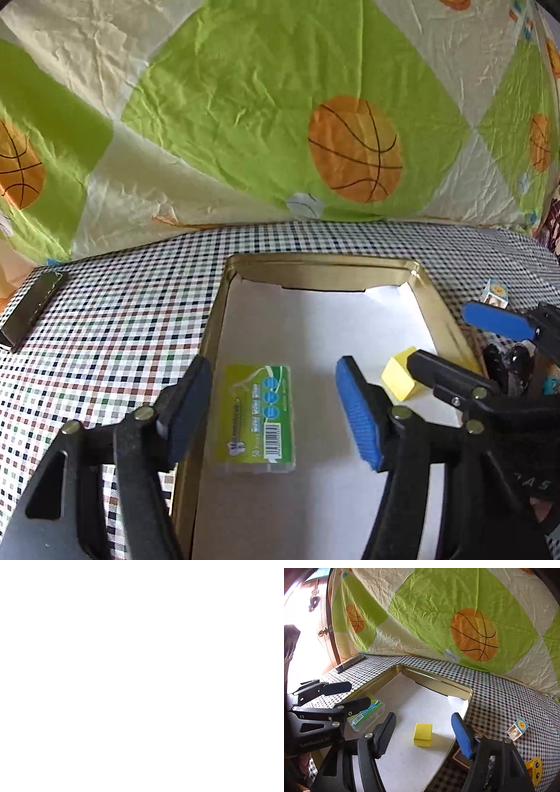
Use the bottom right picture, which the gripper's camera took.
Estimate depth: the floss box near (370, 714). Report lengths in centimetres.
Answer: 16.7 cm
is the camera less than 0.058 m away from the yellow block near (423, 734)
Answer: no
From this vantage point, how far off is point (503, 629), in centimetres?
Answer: 20.7 cm
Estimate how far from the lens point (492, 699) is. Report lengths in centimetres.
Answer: 23.7 cm
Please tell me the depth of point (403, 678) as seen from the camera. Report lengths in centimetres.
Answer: 27.5 cm
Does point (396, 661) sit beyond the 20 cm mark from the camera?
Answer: yes
